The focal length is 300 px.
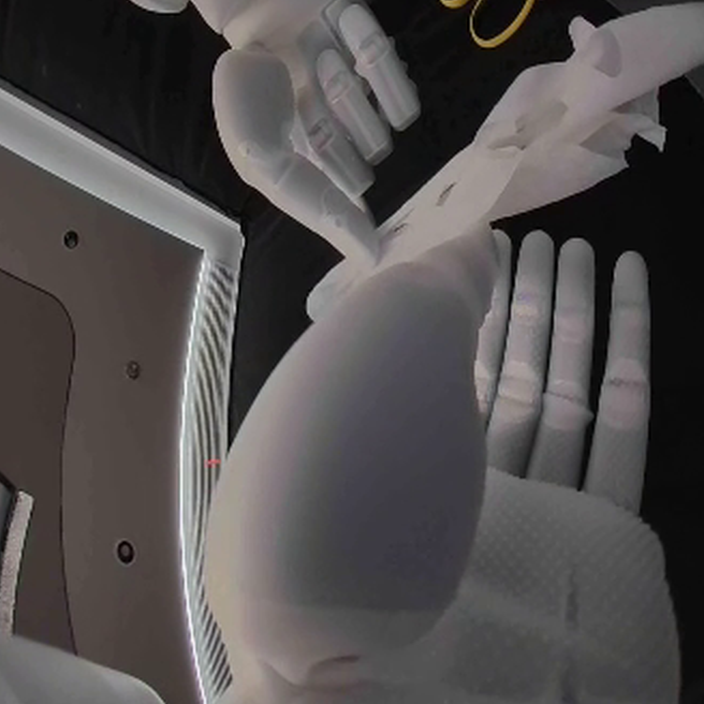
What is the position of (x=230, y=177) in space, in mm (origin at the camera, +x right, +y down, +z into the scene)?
(-613, -652, 1281)

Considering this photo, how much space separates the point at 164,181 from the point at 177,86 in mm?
393

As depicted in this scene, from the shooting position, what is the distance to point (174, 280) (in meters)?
1.20

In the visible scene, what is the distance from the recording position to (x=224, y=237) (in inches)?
53.92

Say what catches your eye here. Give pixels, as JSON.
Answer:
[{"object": "mask", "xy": [563, 123]}]

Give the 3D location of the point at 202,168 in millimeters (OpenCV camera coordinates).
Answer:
(-741, -668, 1222)

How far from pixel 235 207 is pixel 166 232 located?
38.3cm

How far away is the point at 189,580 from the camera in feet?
3.44

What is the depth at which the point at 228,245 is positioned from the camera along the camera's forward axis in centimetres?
138.3

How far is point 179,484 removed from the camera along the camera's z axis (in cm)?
110.7

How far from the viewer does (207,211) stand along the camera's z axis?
51.94 inches

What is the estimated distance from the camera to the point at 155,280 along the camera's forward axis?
1.14 m

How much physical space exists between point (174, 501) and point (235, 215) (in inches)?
43.71

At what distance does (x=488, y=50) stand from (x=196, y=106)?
1.28 m

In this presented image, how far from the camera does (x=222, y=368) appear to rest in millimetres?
1276
